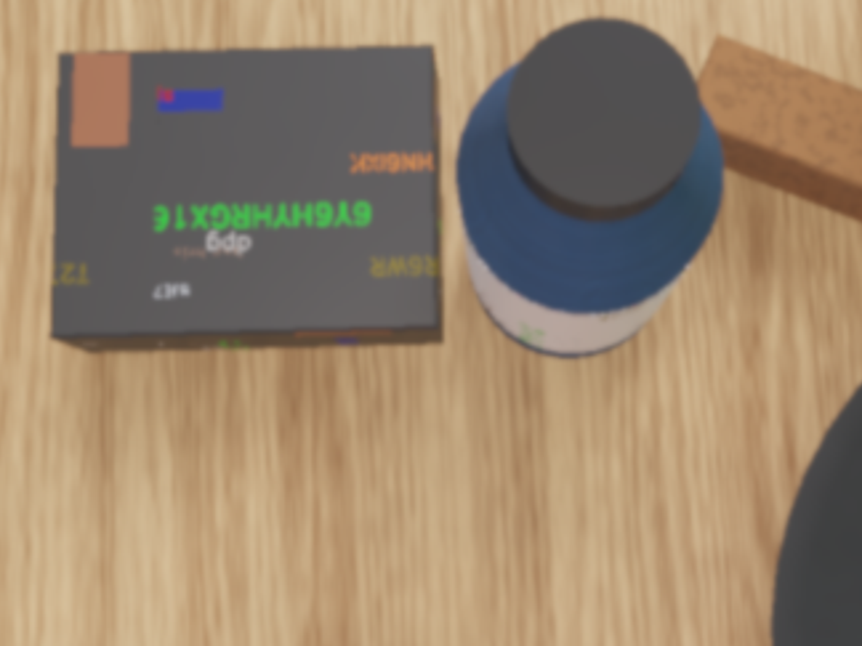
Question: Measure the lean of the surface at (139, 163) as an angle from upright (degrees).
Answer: 90°.

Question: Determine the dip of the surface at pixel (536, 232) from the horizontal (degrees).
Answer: 67°.

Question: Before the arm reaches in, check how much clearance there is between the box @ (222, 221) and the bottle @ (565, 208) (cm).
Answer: 0.6 centimeters.

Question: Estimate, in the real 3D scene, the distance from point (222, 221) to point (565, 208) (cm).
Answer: 12.4 centimeters.

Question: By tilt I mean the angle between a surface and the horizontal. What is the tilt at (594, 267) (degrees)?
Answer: 67°.

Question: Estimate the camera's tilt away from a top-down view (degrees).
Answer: 8°.

